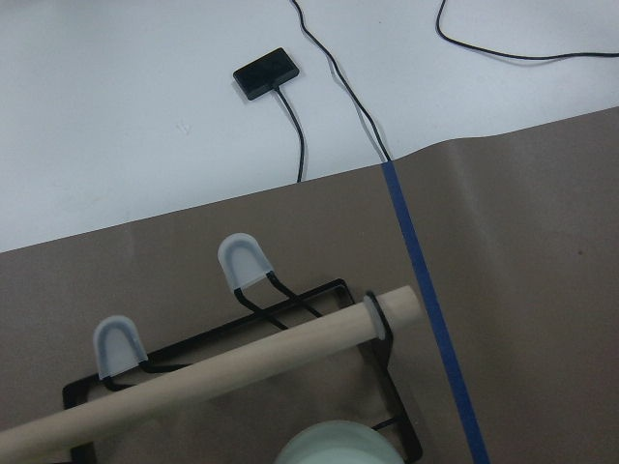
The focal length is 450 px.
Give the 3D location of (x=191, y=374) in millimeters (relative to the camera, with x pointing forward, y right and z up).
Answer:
(162, -43, -51)

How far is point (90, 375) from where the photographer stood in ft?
1.144

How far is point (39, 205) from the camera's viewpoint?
0.533 metres

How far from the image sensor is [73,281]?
0.384 meters

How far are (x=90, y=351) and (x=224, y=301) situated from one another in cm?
11.4

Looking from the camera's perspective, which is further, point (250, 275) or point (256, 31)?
point (256, 31)

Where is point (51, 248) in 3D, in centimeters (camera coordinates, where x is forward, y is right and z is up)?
(39.7, -22.9, -1.3)

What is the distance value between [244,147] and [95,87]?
0.234 meters

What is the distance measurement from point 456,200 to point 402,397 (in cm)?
15.9

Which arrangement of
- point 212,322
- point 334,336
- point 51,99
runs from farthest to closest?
point 51,99 > point 212,322 > point 334,336

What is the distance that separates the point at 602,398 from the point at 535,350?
1.97 inches

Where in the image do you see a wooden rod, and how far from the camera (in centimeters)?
[213, 371], 16.1 centimeters

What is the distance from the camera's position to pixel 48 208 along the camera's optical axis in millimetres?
531

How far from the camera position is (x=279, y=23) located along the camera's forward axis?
601mm

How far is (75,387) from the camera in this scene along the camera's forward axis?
13.61 inches

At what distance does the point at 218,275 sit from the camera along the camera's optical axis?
37.0 cm

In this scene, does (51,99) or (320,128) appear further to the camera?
(51,99)

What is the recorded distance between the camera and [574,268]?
13.18 inches
